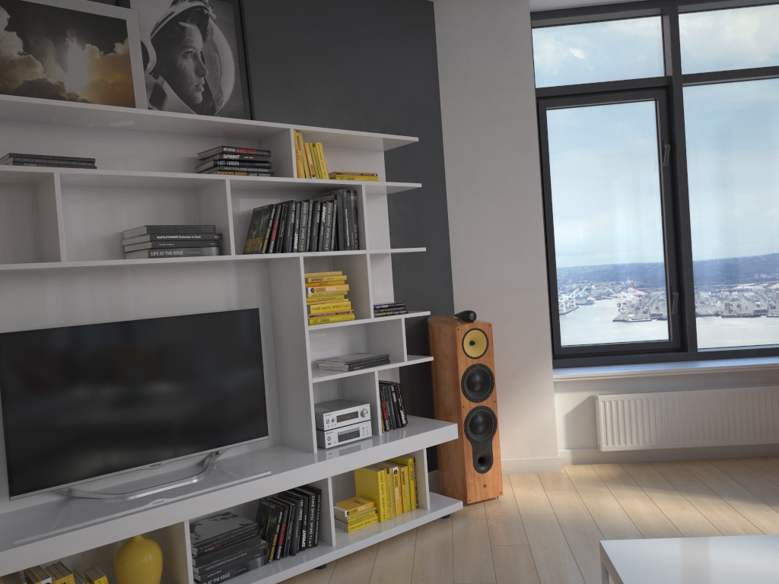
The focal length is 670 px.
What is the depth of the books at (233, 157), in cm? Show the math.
Edge pixels: (207, 157), (270, 157)
True size: about 29.1 cm
Apparent size = 270 - 207 = 63 px
Distance = focal length * true size / apparent size = 670 * 29.1 / 63 = 309.5 cm
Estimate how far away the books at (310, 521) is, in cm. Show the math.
Edge pixels: (298, 487), (311, 547)
True size: about 29.0 cm
Apparent size = sqrt((311 - 298)^2 + (547 - 487)^2) = 61 px
Distance = focal length * true size / apparent size = 670 * 29.0 / 61 = 318.5 cm
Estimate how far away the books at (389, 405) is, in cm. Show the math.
Edge pixels: (386, 381), (396, 428)
True size: about 26.0 cm
Apparent size = sqrt((396 - 386)^2 + (428 - 381)^2) = 48 px
Distance = focal length * true size / apparent size = 670 * 26.0 / 48 = 362.9 cm
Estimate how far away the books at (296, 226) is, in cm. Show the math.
Edge pixels: (297, 201), (295, 252)
True size: about 24.6 cm
Apparent size = sqrt((297 - 295)^2 + (252 - 201)^2) = 51 px
Distance = focal length * true size / apparent size = 670 * 24.6 / 51 = 323.2 cm
